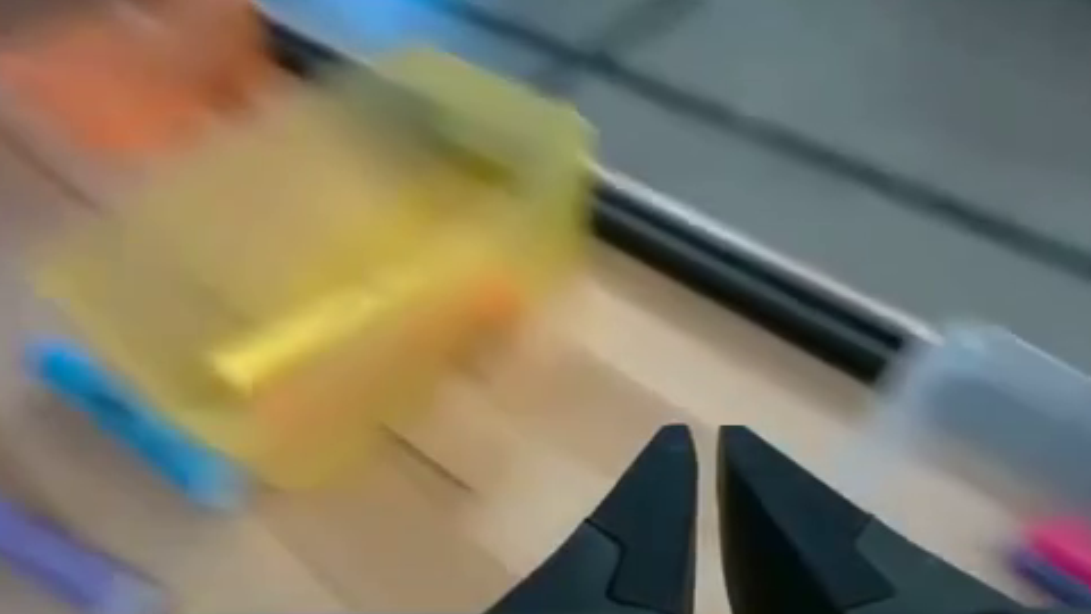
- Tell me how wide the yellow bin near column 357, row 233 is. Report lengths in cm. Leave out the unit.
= 19
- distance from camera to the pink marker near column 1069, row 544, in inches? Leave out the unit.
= 9
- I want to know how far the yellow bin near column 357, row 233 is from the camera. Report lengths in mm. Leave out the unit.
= 365
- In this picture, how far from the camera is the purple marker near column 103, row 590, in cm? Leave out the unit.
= 24
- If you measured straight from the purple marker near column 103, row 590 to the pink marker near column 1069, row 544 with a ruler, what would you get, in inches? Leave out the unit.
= 12
